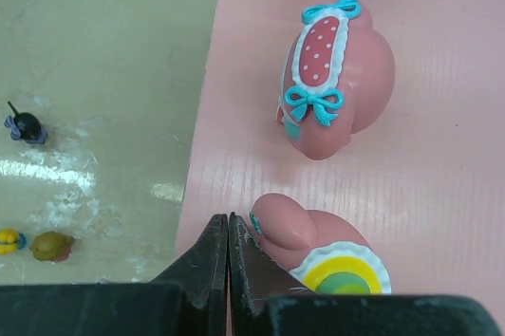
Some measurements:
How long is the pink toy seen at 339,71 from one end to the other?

It comes to about 2.1 inches.

